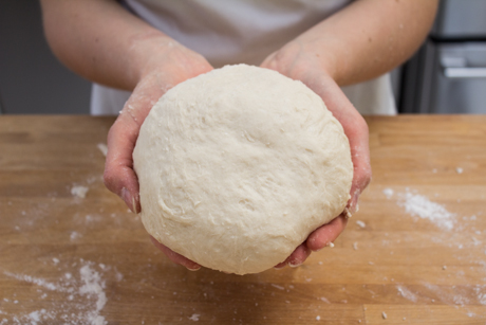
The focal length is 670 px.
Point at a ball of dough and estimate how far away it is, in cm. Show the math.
Pixel: (241, 168)
Edges: (142, 192), (347, 141)
Apparent span = √((347 - 142)² + (192 - 141)²) = 211 px
Actual span ≈ 19.5 cm
Depth = focal length × actual span / apparent span = 670 × 19.5 / 211 = 61.9 cm
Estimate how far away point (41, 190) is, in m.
0.833
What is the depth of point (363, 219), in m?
0.771
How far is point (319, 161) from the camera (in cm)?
62.4
